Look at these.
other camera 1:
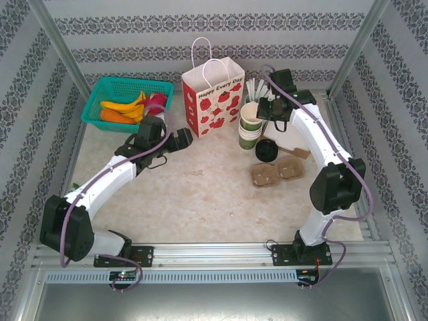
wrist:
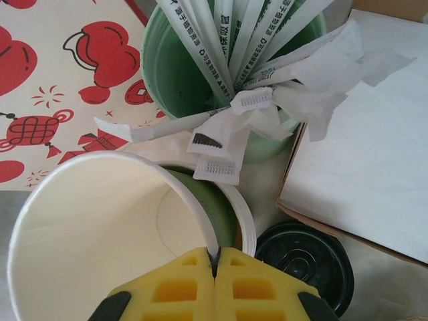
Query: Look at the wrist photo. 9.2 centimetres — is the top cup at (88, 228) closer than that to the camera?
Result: No.
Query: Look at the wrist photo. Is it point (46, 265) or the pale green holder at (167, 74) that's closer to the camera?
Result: point (46, 265)
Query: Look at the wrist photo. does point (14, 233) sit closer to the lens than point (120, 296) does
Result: No.
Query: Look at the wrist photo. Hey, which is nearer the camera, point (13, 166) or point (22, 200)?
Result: point (13, 166)
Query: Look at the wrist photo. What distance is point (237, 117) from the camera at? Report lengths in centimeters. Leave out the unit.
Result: 9.8
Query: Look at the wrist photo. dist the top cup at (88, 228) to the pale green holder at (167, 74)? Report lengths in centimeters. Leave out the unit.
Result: 11.9
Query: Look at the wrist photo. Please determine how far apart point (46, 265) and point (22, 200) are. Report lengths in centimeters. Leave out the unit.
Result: 30.5
